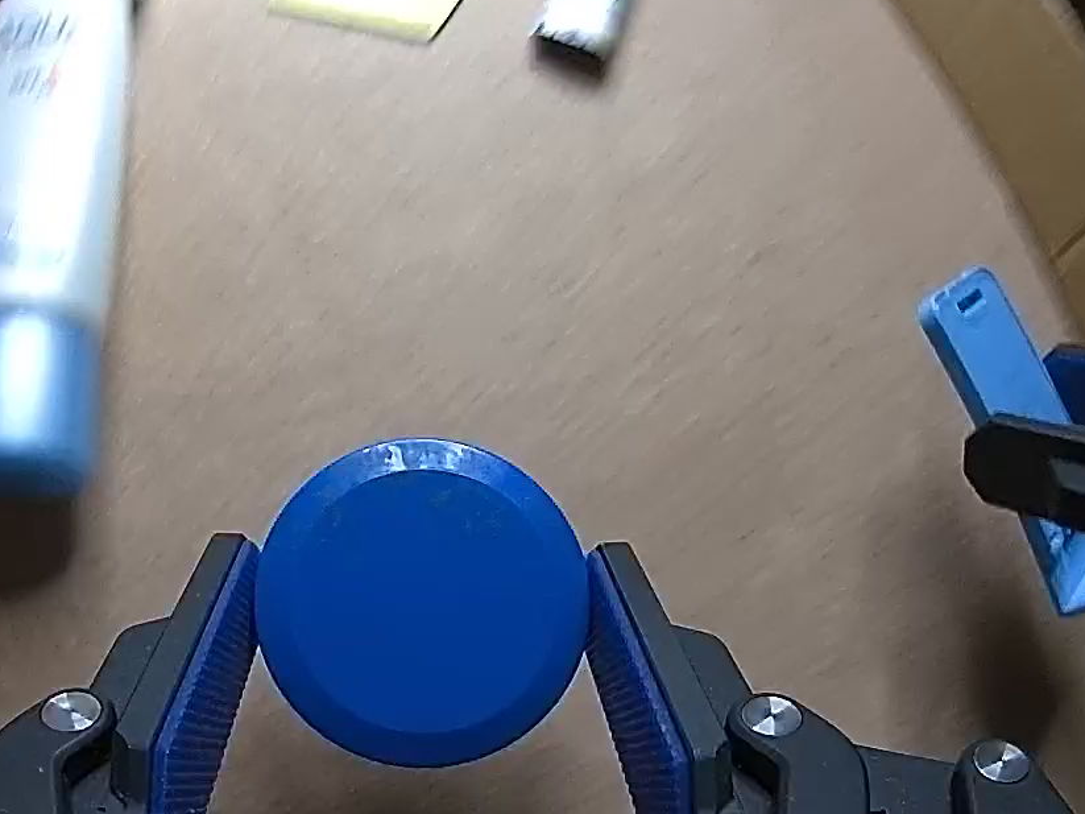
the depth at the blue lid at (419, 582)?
Around 0.107 m.
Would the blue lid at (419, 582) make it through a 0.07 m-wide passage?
Yes.
